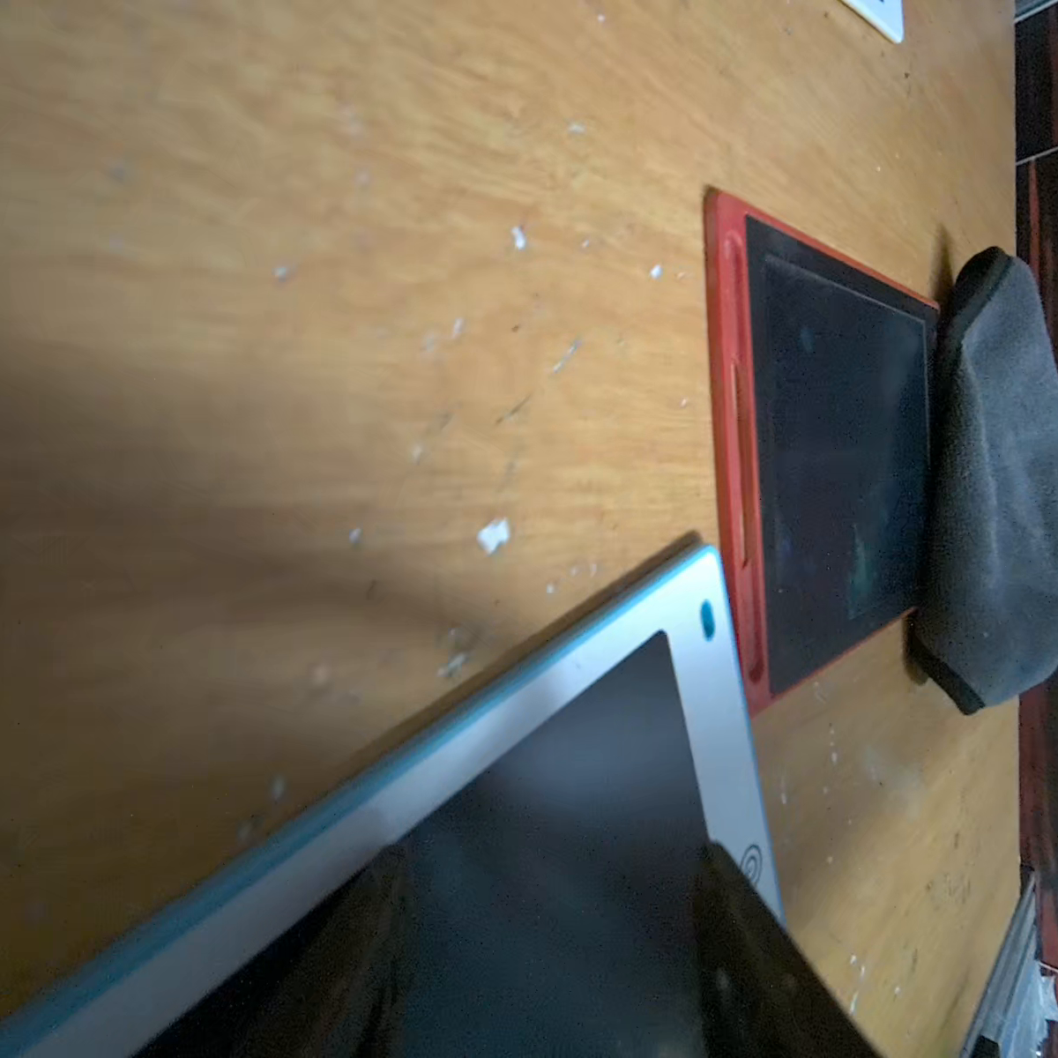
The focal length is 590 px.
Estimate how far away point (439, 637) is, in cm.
10.5
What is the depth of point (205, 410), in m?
0.080
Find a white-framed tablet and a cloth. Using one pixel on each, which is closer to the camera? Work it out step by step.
White-framed tablet: at (603, 670), depth ≈ 12.9 cm
Cloth: at (1009, 592), depth ≈ 28.9 cm
Comparison: 12.9 < 28.9
Answer: white-framed tablet
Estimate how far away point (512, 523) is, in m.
0.116
